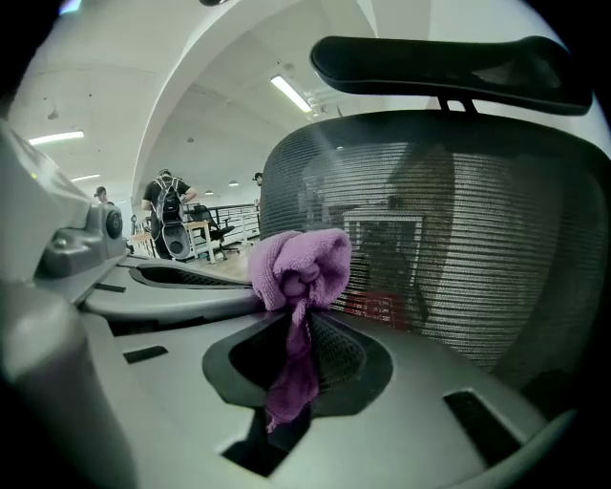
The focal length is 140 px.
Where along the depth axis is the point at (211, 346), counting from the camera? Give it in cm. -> Seen from the camera, the point at (211, 346) lies at a depth of 4.9cm.
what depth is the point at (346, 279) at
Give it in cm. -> The z-distance from the camera to the point at (346, 279) is 9.9cm.
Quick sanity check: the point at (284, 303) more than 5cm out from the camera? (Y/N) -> Y
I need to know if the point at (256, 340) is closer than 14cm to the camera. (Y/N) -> Y
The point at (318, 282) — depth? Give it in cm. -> The point at (318, 282) lies at roughly 9.6cm from the camera.
